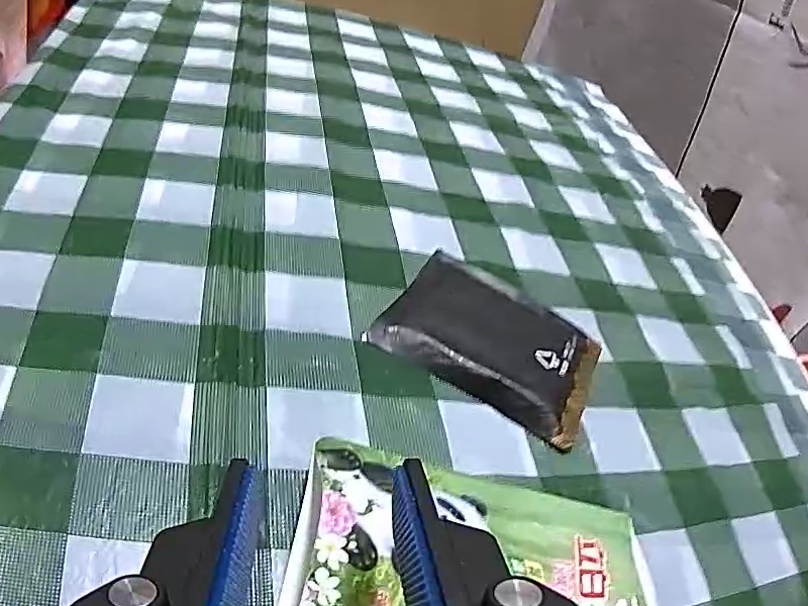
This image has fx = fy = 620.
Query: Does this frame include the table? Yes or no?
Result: Yes
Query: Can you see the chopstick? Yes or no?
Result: No
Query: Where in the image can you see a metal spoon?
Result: Not in frame
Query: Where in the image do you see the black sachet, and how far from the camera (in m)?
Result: (x=485, y=350), 0.233 m
